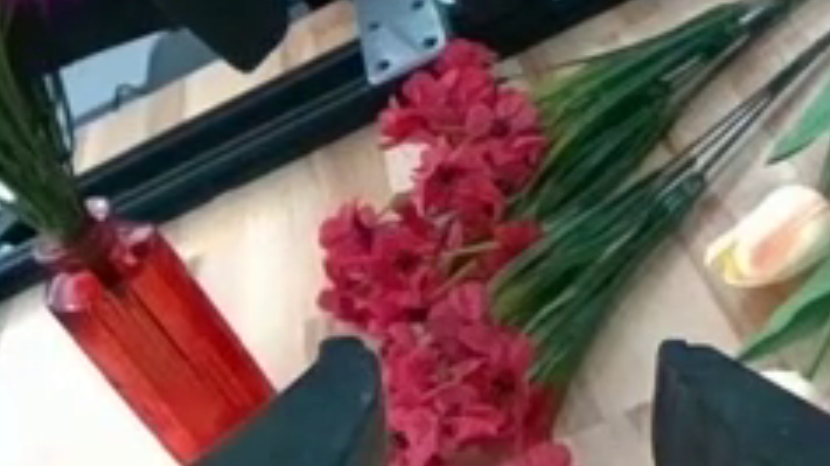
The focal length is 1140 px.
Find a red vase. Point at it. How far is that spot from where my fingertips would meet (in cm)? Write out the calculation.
Where the fingertips would meet: pixel (525, 388), depth ≈ 11.0 cm
Red vase: pixel (134, 306), depth ≈ 41.3 cm
Ahead = object depth - fingertip depth = 41.3 - 11.0 = 30.3 cm
Right of the fingertips ≈ -11.4 cm
Down from the fingertips ≈ 2.4 cm
Distance = sqrt(ahead^2 + right^2 + down^2) = sqrt(30.3^2 + (-11.4)^2 + 2.4^2) = 32.5 cm
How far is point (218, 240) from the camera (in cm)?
63.6
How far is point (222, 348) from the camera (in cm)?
43.9
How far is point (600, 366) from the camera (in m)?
0.44
